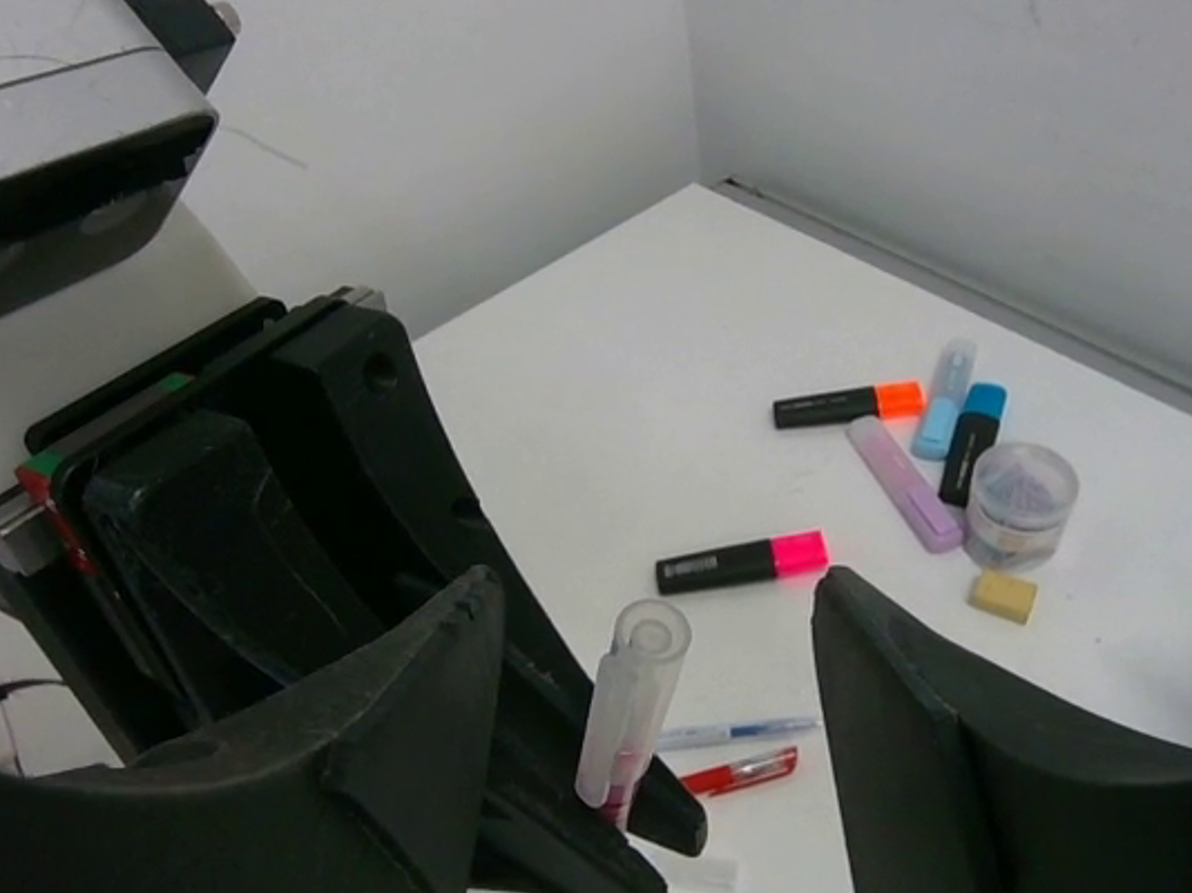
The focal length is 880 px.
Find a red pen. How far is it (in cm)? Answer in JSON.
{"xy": [728, 771], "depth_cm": 45.0}
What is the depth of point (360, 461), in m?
0.151
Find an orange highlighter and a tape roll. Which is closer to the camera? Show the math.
Orange highlighter: at (849, 405), depth ~ 62.3 cm
Tape roll: at (1021, 501), depth ~ 50.2 cm
Depths: 50.2 < 62.3
Closer to the camera: tape roll
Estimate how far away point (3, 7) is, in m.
0.099
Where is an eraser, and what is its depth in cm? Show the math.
Position in the image: (1003, 599)
Endpoints: (974, 582), (1034, 606)
Apparent size = sqrt((1034 - 974)**2 + (606 - 582)**2) = 65 px
Actual size ~ 3.5 cm
Distance = focal length * actual size / apparent size = 880 * 3.5 / 65 = 47.4 cm
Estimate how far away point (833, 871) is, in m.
0.417
